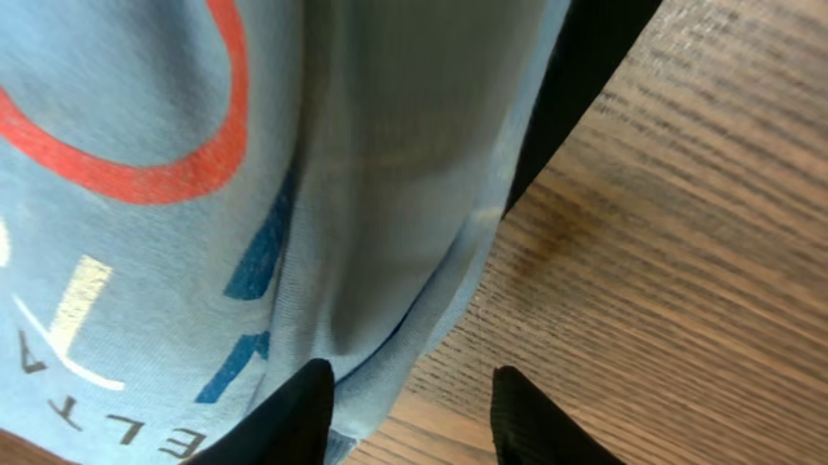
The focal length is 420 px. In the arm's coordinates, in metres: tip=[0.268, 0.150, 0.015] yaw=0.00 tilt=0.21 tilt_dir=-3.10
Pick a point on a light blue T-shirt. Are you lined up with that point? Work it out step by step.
Light blue T-shirt: pixel (260, 146)
Where the gripper would land: (425, 334)
Offset right in the image: about -0.027 m
Offset up in the image: about 0.053 m
Image right, in the arm's axes = (cos(yaw), sin(yaw)) = (cos(0.00), sin(0.00)) = (1.000, 0.000)
Image up, in the arm's axes = (-sin(yaw), cos(yaw)) = (0.000, 1.000)
Move = offset right * image right + offset up * image up = -0.027 * (1.000, 0.000) + 0.053 * (0.000, 1.000) = (-0.027, 0.053) m
New position = tip + move = (0.268, 0.150) + (-0.027, 0.053) = (0.241, 0.203) m
Distance to move = sqrt((-0.027)^2 + 0.053^2) = 0.059 m
Lined up (within 0.02 m)? 0.059 >= 0.02, so no
